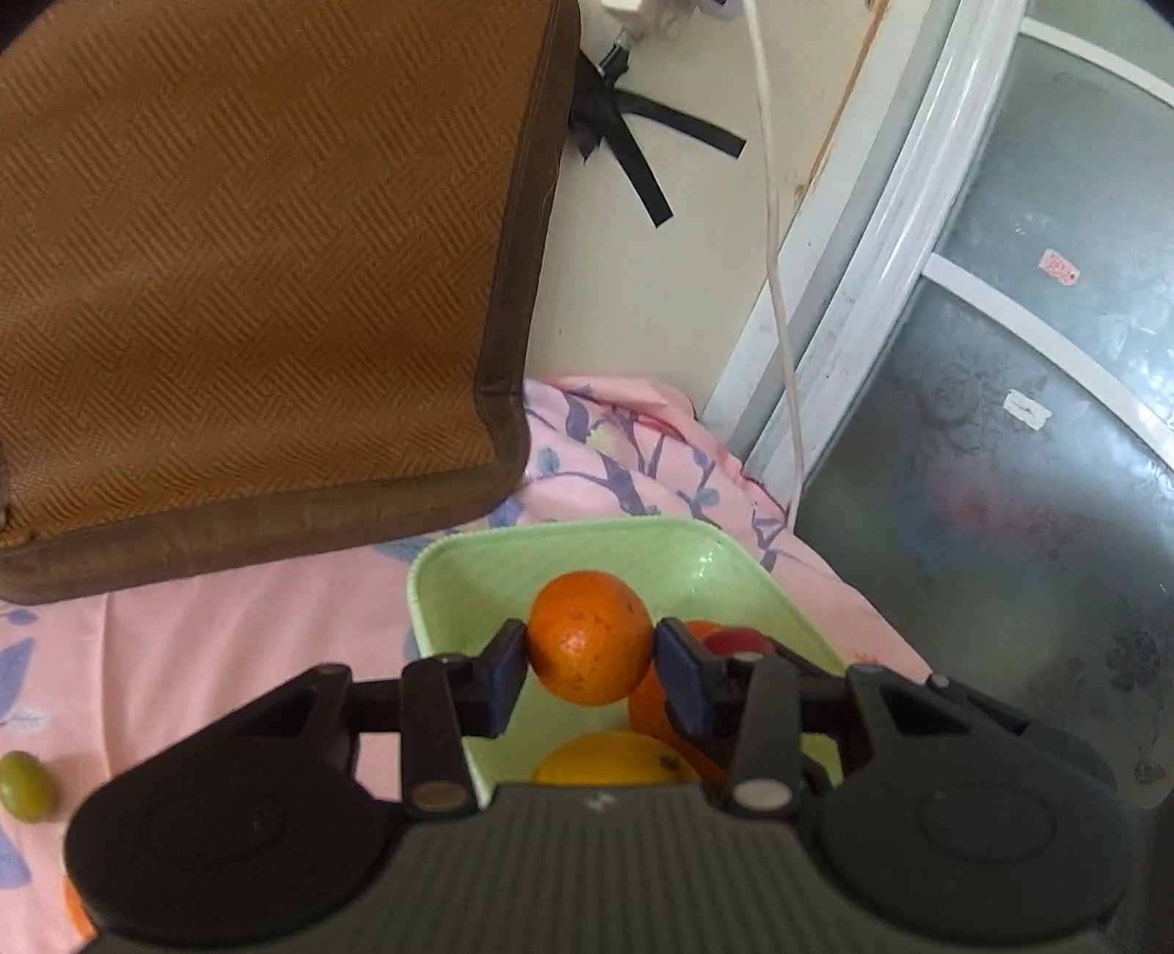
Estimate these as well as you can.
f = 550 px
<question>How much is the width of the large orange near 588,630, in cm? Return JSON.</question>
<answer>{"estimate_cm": 3.3}</answer>
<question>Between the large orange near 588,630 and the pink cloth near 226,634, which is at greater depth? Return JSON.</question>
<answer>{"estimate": "pink cloth"}</answer>
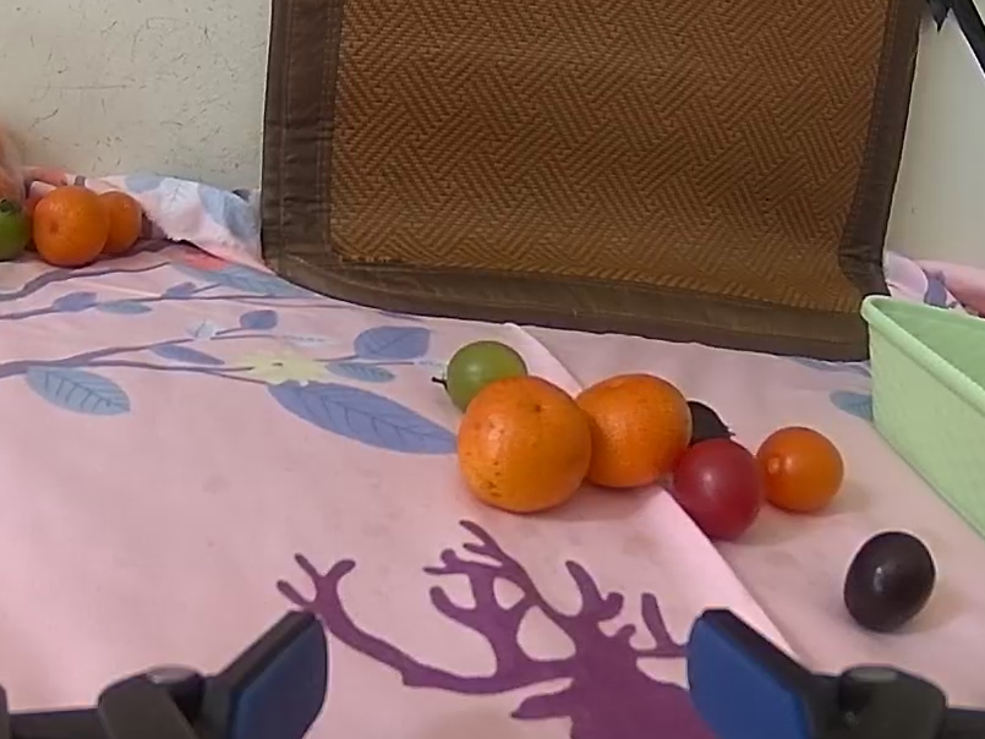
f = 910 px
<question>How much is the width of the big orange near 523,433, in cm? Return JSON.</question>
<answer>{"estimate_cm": 3.7}</answer>
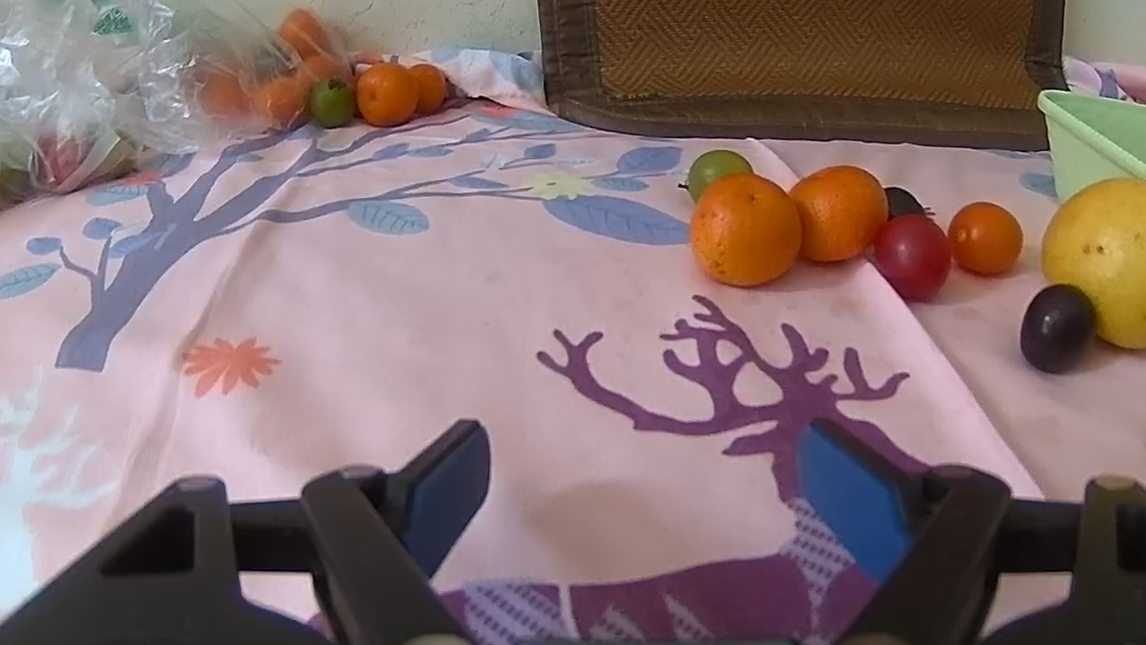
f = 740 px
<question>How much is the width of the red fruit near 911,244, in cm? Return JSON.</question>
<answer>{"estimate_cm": 3.0}</answer>
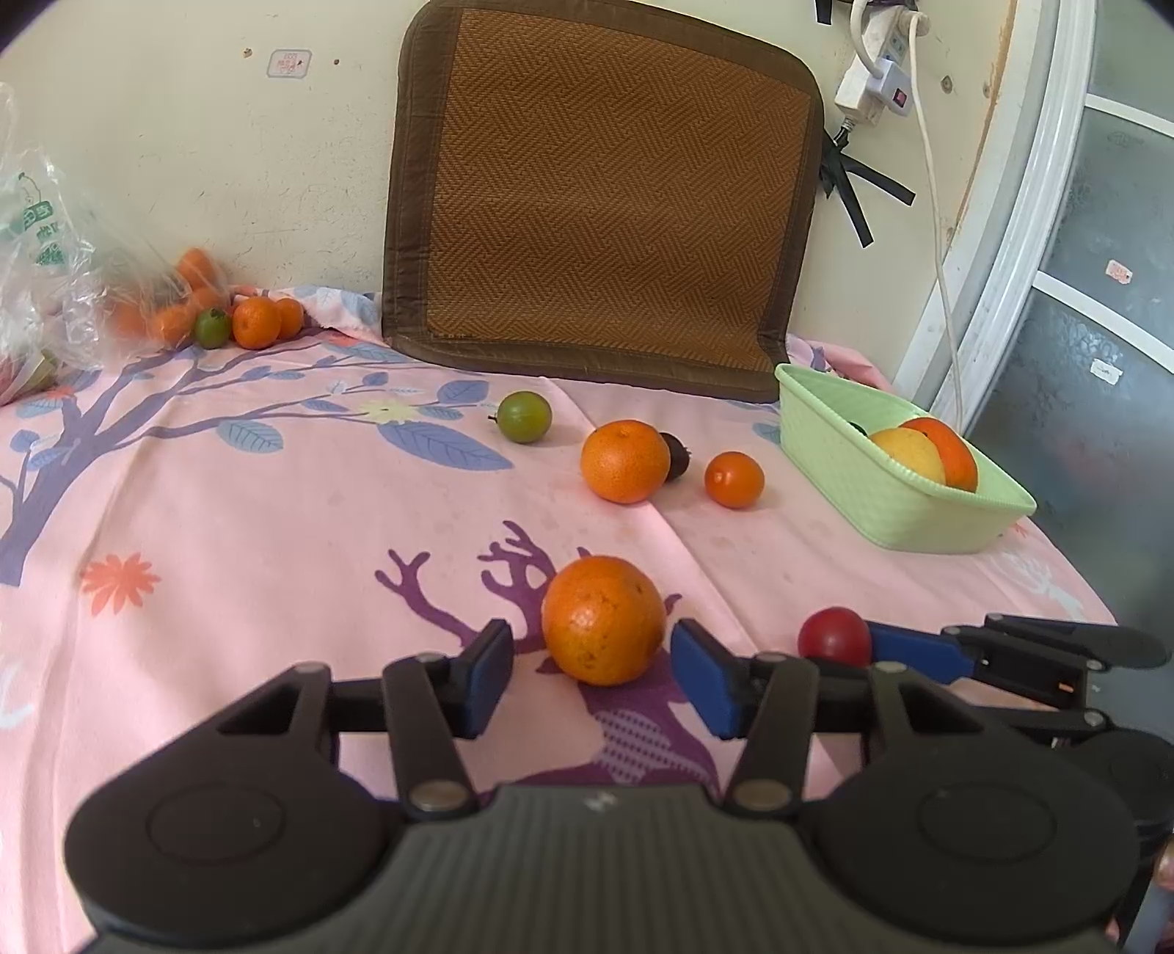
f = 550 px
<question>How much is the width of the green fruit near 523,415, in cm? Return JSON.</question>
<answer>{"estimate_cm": 2.7}</answer>
